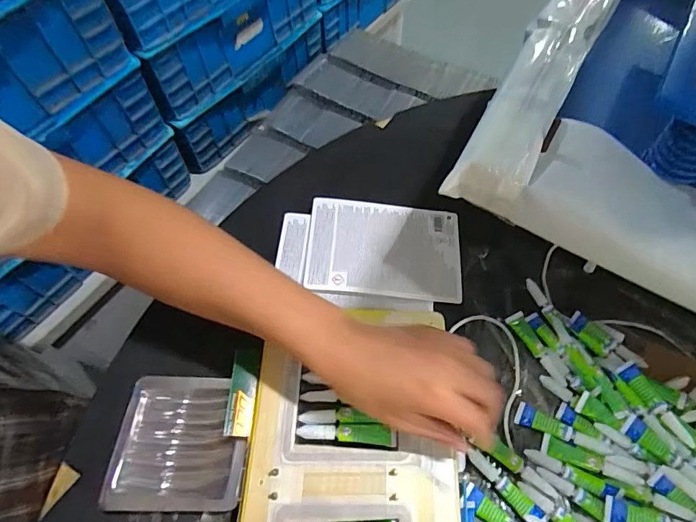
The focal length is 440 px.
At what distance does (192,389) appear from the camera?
414mm

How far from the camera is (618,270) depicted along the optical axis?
0.334 metres

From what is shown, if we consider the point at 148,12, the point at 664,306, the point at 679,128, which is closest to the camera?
the point at 679,128

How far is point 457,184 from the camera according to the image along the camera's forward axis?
1.191 ft

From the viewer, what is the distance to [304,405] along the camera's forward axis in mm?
392

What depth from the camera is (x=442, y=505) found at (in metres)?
0.344

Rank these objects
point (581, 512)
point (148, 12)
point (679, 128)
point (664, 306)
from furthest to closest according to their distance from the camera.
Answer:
1. point (148, 12)
2. point (664, 306)
3. point (581, 512)
4. point (679, 128)

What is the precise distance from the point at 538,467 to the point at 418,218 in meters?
0.278

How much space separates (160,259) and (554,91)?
0.353 metres

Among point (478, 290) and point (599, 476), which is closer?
point (599, 476)

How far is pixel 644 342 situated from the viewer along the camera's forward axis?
42.7 centimetres

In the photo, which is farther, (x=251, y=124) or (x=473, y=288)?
(x=251, y=124)

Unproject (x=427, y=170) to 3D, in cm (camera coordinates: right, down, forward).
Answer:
(10.4, -11.6, 55.2)

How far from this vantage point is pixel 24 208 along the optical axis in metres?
0.280

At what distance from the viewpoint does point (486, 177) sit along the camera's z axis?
346 mm

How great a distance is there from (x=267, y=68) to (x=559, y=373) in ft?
2.223

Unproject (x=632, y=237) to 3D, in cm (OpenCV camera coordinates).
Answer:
(21.5, -1.8, 31.2)

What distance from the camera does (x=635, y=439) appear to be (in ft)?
1.211

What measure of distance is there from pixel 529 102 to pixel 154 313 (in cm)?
41.1

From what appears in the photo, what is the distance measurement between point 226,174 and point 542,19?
48.5cm

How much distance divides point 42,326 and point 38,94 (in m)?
0.335

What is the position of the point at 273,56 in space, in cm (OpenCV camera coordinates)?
(-12.8, -36.3, 78.5)

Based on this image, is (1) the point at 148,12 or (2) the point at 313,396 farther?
(1) the point at 148,12
